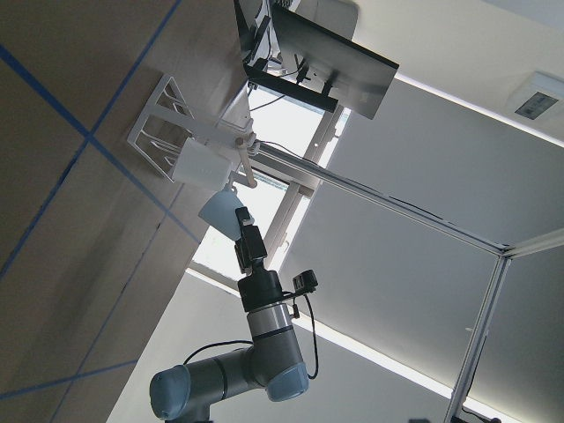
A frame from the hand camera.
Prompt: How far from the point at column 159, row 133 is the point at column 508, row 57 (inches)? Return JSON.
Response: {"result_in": 87}

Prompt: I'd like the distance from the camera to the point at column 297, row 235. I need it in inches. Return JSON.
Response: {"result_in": 103}

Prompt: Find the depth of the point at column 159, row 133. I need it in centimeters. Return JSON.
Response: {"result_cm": 75}

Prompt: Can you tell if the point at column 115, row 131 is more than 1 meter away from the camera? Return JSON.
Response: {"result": false}

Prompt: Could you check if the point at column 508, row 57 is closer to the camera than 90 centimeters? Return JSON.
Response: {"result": false}

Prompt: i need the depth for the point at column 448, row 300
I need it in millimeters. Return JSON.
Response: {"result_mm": 2503}

